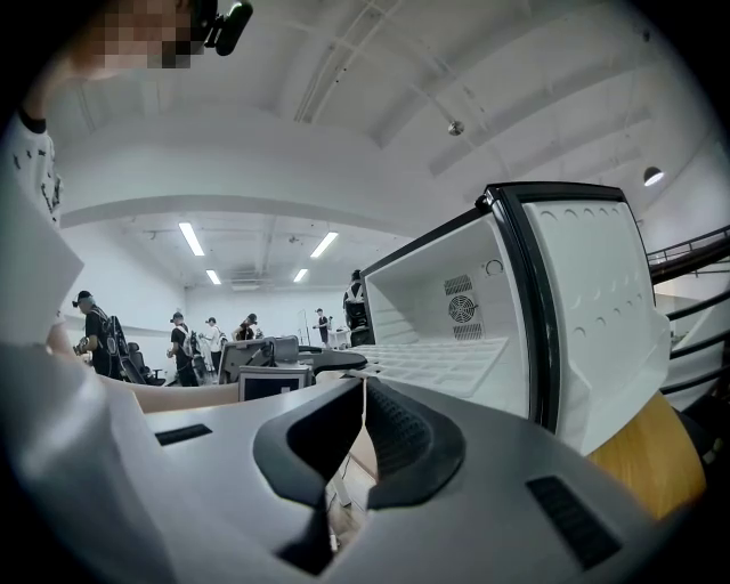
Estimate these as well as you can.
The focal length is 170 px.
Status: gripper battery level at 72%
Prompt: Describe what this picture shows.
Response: A fisheye view past a gripper's dark jaws shows an open, empty mini fridge in a white room, with several people wearing caps in the background and a person close by at the upper left.

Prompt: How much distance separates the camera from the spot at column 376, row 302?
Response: 0.51 meters

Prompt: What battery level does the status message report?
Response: 72%

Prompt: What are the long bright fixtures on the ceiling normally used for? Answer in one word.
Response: Lighting

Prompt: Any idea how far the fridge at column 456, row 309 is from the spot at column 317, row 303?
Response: 5.12 meters

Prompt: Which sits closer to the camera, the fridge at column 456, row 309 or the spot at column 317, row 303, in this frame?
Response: the fridge at column 456, row 309

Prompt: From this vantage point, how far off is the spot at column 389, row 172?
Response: 2.20 meters

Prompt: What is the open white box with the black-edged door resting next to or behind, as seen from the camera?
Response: The gripper's dark jaws

